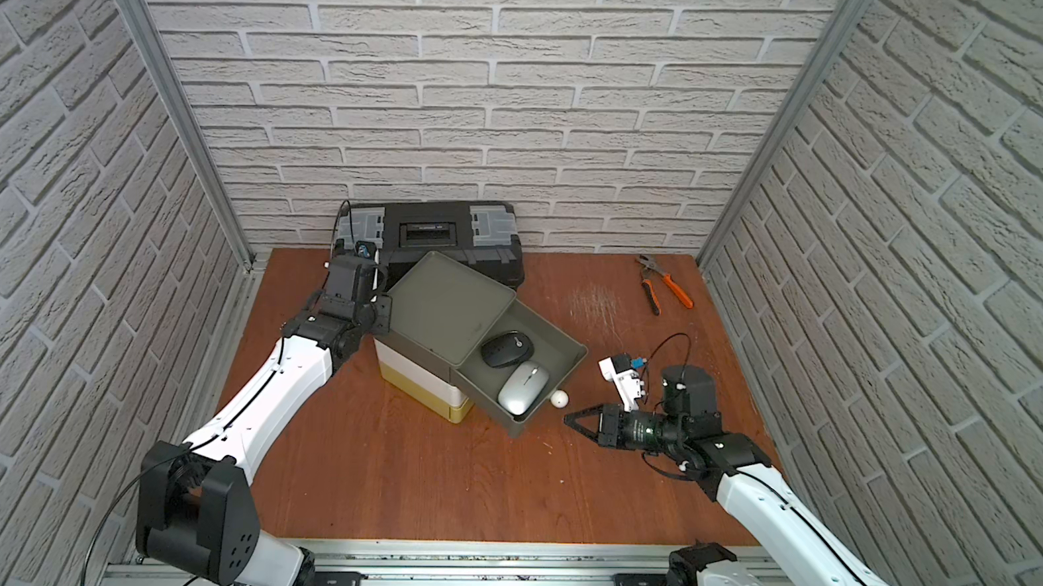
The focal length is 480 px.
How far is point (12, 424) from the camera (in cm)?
60.1
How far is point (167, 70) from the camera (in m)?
0.880
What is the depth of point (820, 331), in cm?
87.4
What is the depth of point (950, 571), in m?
0.651
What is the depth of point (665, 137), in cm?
101.1
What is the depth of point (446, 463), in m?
0.900
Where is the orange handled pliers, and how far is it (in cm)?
(647, 276), 119.7 cm
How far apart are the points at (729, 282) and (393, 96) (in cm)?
90.1
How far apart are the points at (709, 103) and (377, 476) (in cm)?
96.7
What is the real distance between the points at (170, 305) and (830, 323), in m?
1.229
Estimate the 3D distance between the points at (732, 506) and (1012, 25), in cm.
66.2
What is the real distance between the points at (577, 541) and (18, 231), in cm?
92.7
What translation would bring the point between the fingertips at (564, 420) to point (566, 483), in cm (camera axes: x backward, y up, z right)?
-8.9, -13.6, 2.5
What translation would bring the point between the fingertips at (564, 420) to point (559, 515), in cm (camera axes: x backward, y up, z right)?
-5.4, -17.9, 0.3
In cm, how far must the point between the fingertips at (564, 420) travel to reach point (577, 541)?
21.6
